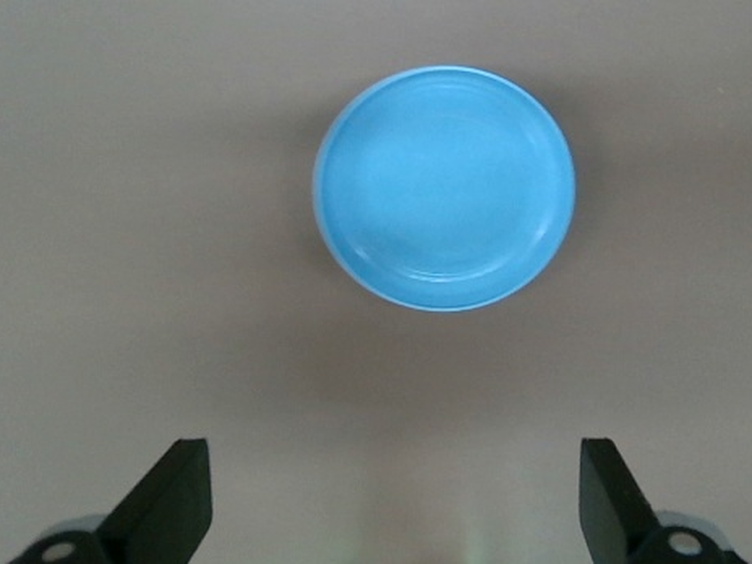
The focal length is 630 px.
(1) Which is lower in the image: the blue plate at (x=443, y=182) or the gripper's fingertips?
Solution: The gripper's fingertips
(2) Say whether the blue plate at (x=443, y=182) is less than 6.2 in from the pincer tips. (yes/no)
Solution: No
